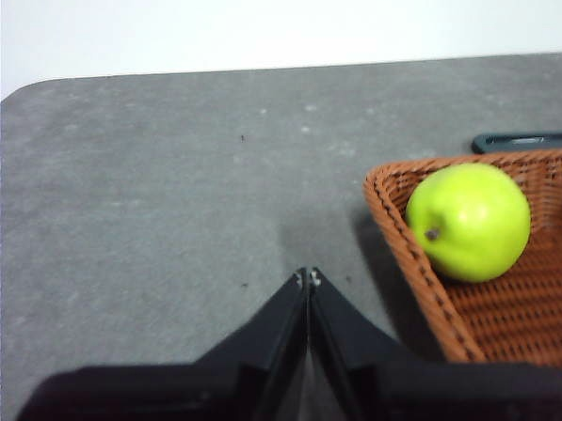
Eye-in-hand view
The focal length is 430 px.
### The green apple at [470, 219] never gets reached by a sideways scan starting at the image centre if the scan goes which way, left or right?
left

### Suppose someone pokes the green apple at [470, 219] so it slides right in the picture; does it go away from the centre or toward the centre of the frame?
away from the centre

